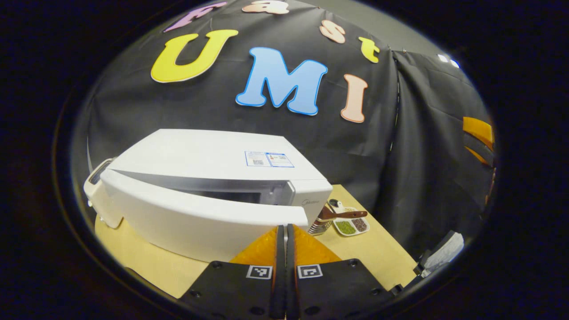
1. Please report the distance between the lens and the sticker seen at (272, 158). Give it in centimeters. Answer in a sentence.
It's about 28.9cm away.
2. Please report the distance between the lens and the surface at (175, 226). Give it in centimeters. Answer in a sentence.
It's about 11.9cm away.
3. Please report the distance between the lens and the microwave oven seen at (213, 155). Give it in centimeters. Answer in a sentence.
It's about 24.3cm away.
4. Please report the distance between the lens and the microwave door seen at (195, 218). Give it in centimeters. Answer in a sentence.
It's about 11.7cm away.
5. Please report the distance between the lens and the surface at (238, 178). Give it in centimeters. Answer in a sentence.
It's about 19.9cm away.
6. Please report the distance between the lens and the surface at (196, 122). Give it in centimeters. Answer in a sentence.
It's about 44.4cm away.
